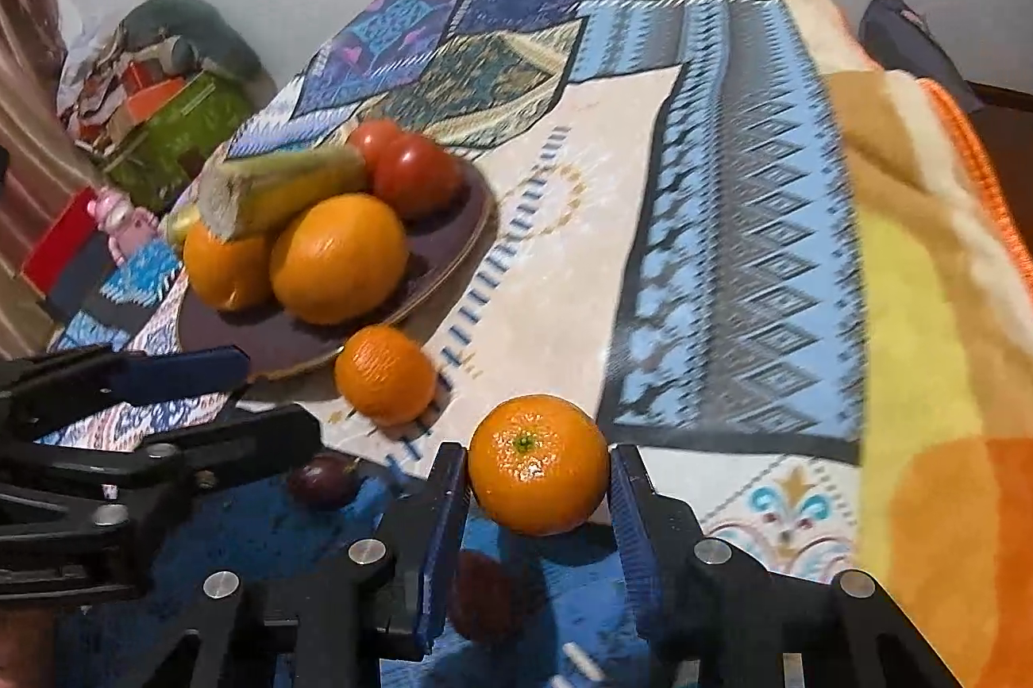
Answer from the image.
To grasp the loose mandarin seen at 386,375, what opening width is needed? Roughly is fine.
Around 0.04 metres, I'd say.
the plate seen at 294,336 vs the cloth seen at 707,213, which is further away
The plate is more distant.
